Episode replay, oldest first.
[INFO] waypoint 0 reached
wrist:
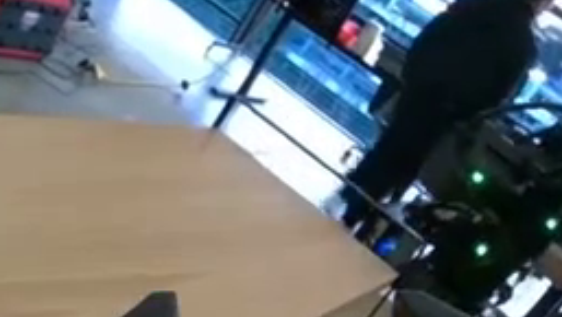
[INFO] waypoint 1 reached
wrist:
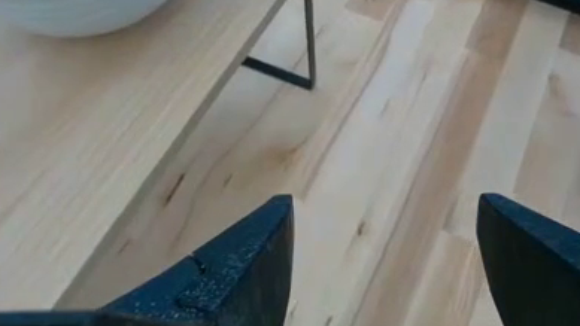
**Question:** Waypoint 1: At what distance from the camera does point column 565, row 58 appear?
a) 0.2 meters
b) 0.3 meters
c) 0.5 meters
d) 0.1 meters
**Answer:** c

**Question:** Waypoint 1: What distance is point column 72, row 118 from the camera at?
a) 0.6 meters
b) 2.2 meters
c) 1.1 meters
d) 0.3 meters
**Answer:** d

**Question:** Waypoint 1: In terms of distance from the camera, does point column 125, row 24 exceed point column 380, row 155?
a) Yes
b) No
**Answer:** b

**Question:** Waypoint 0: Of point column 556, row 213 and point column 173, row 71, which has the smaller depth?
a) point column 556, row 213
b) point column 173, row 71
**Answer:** a

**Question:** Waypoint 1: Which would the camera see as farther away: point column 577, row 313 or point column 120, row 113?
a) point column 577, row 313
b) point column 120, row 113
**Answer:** b

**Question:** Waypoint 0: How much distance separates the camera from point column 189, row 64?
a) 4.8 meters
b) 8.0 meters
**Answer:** a

